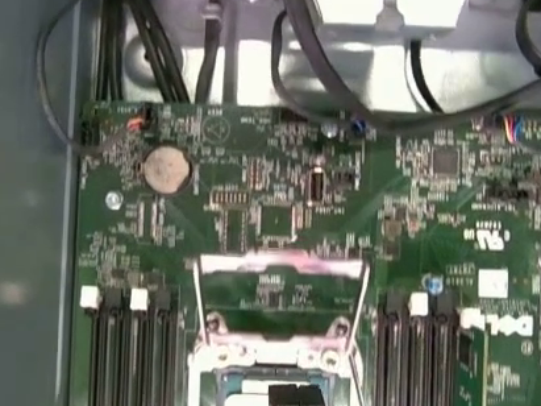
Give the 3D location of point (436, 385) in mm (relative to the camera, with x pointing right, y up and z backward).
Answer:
(71, -78, -226)

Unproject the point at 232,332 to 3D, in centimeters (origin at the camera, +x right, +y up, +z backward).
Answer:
(-1.7, -5.6, -22.9)

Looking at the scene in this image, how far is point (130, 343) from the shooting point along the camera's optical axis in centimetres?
22.9

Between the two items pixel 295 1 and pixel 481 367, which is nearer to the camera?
pixel 295 1

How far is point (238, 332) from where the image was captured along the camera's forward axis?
0.228 m

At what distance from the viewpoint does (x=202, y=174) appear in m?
0.231

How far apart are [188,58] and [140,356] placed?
13.8 centimetres

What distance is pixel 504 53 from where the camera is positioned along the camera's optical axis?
0.805 ft

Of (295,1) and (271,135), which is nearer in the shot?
(295,1)

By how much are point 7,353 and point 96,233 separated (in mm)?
66

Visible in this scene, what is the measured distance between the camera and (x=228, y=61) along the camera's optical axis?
9.68 inches

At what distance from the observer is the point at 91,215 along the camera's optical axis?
23.1cm

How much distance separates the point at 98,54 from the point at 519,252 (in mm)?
213

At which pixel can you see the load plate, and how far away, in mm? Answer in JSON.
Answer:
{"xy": [275, 261], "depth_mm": 229}

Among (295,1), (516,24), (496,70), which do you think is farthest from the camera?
(496,70)

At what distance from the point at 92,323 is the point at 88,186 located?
0.060 m

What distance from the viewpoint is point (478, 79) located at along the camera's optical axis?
245 mm

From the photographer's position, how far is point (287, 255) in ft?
0.753

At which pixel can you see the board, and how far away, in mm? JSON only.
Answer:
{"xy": [281, 197], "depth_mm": 231}
